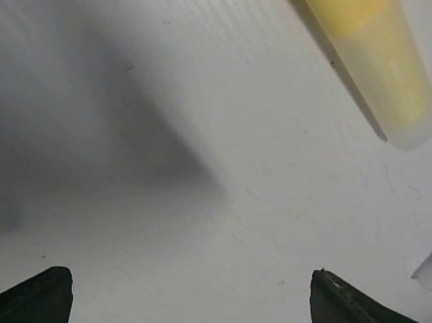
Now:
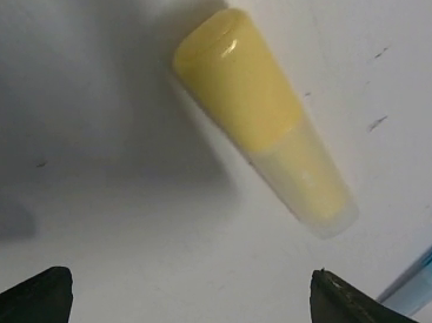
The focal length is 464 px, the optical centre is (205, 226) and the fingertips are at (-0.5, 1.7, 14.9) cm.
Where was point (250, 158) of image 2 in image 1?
[333, 47]
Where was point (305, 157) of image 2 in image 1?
[393, 42]
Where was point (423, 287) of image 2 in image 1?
out of view
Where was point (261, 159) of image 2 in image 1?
[346, 47]
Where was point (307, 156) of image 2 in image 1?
[396, 41]
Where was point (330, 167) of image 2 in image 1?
[416, 57]
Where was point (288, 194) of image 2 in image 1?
[371, 93]
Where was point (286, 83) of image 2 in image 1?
out of view
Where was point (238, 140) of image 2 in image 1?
[324, 21]
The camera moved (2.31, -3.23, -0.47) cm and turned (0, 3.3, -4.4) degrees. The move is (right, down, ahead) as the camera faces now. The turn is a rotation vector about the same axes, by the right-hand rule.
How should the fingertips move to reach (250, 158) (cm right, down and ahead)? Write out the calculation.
Same point in image 1: (333, 47)
Lens distortion: small
Without the rotation = (333, 47) rotated by (0, -3.3, 4.4) degrees = (318, 59)
Parallax in y = 59 - 158 = -99 px
Pixels from centre = 59 - 226 = -167 px
Depth = (focal length * move down - pixels from centre * move ahead) / parallax = (464 * (-3.23) - (-167) * (-0.47)) / (-99) = (-1498.72 - 78.49) / (-99) = -1577.21 / (-99) = 15.9 cm
Right of the camera = (x - centre x) * depth / focal length = (250 - 205) * 15.9 / 464 = 1.5 cm
Down from the camera = (y - centre y) * depth / focal length = (158 - 226) * 15.9 / 464 = -2.3 cm
Offset = (right, down, depth) - fingertips = (1.5, -2.3, 15.9) - (-0.5, 1.7, 14.9) = (2.0, -4.0, 1.0) cm
If I closed now, would that point be between the fingertips? no
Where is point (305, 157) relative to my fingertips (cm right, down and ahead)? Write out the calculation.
Same point in image 1: (393, 42)
Lens distortion: small
Without the rotation = (393, 42) rotated by (0, -3.3, 4.4) degrees = (376, 60)
Parallax in y = 60 - 157 = -97 px
Pixels from centre = 60 - 226 = -166 px
Depth = (focal length * move down - pixels from centre * move ahead) / parallax = (464 * (-3.23) - (-166) * (-0.47)) / (-97) = (-1498.72 - 78.02) / (-97) = -1576.74 / (-97) = 16.3 cm
Right of the camera = (x - centre x) * depth / focal length = (305 - 205) * 16.3 / 464 = 3.5 cm
Down from the camera = (y - centre y) * depth / focal length = (157 - 226) * 16.3 / 464 = -2.4 cm
Offset = (right, down, depth) - fingertips = (3.5, -2.4, 16.3) - (-0.5, 1.7, 14.9) = (4.0, -4.1, 1.4) cm
If I closed now, would that point be between the fingertips? no
